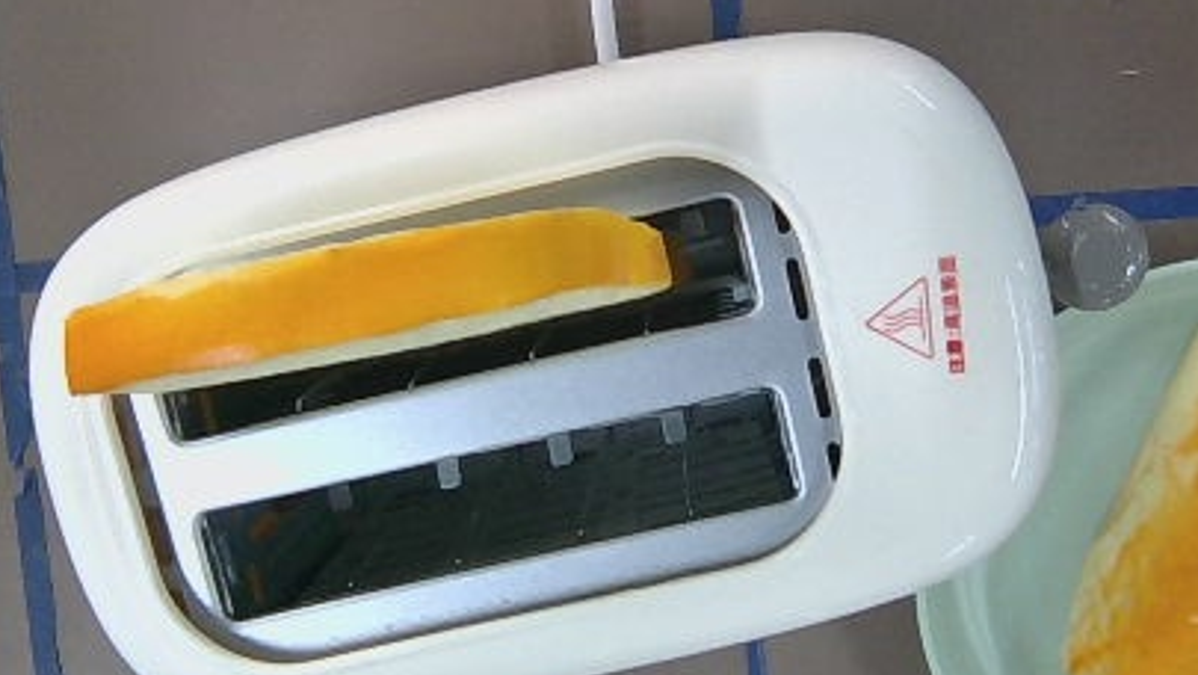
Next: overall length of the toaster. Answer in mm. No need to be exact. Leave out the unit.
220
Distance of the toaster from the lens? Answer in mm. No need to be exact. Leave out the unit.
324
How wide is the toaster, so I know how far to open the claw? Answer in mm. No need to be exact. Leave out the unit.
129
